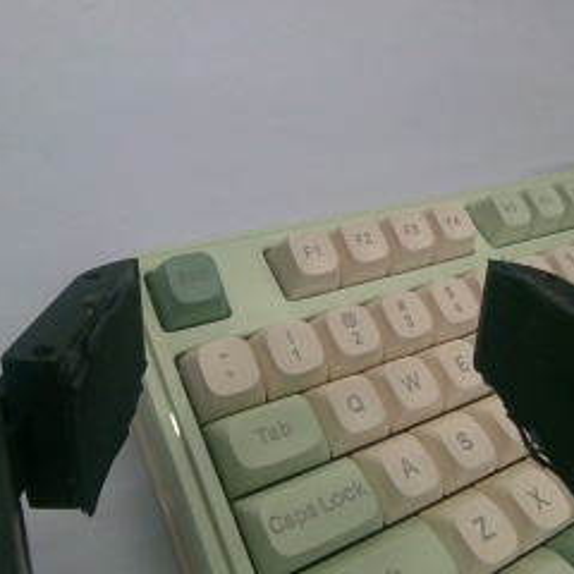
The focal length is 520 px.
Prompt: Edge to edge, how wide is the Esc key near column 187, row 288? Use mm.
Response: ~19 millimeters

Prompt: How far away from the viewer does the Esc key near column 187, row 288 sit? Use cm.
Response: ~13.7 centimeters

